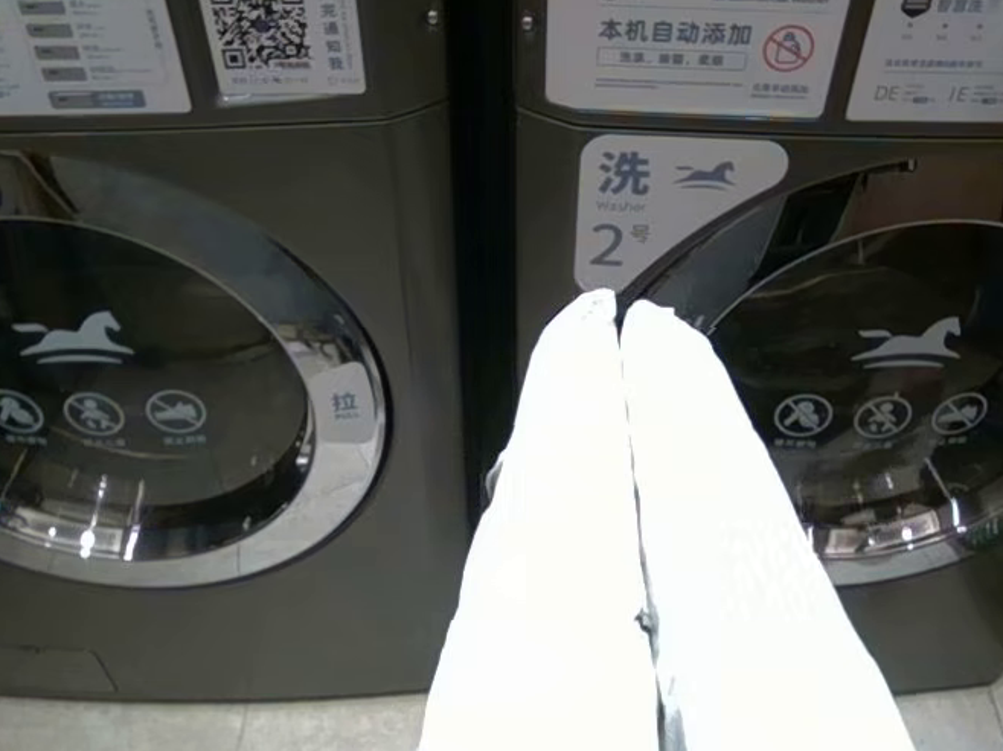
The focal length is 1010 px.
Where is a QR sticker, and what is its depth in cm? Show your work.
Location: (285, 40)
Edge pixels: (209, 37), (358, 29)
Size in the image = √((358 − 209)² + (37 − 29)²) = 149 px
Actual size ≈ 9.8 cm
Distance from the camera = focal length × actual size ÷ size in the image = 1010 × 9.8 ÷ 149 = 66.4 cm
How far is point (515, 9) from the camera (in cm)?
68.3
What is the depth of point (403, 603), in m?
1.188
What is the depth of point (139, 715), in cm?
132.7
